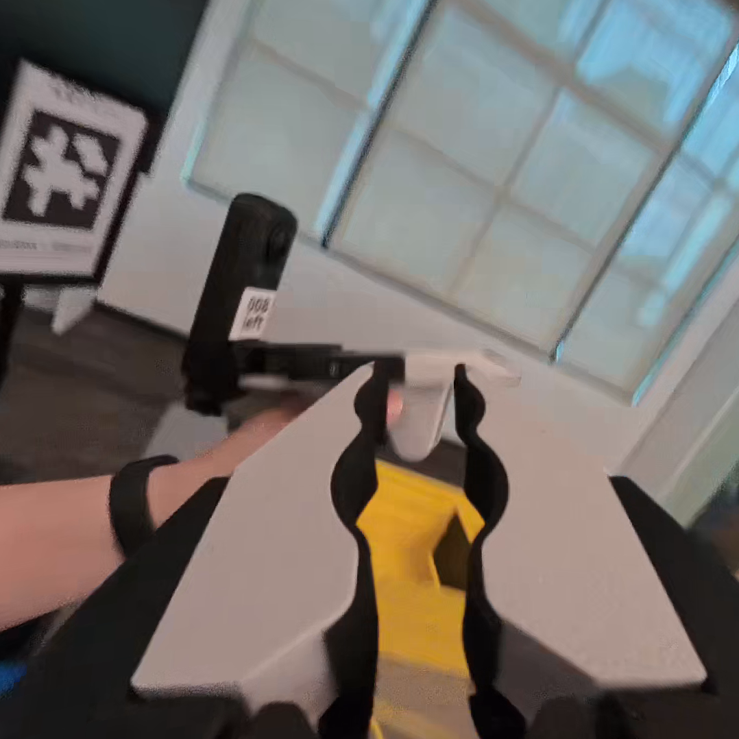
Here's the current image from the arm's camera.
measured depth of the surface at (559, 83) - 2.91 meters.
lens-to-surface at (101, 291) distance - 2.89 meters.
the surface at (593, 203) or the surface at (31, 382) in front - The surface at (31, 382).
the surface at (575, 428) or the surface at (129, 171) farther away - The surface at (575, 428).
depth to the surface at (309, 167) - 2.89 meters.
